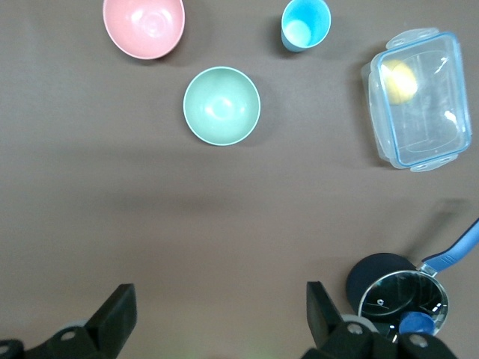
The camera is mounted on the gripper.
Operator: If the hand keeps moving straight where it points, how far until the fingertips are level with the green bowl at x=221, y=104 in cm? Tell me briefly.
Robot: About 40.7 cm along the axis.
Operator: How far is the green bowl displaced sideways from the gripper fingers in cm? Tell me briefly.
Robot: About 2.2 cm left, I think.
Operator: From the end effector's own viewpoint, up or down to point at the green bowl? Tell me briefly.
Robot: Up, in the image.
